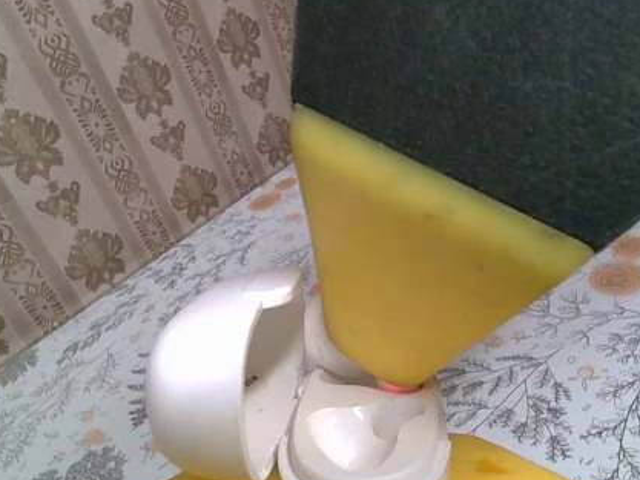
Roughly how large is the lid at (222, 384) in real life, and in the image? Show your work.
Physical size ≈ 2.5 cm
Edges: (208, 479), (239, 277)
Apparent size = √((239 − 208)² + (479 − 277)²) = 204 px
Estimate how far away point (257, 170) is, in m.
0.789
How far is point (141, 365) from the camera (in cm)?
50.2
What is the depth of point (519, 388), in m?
0.378
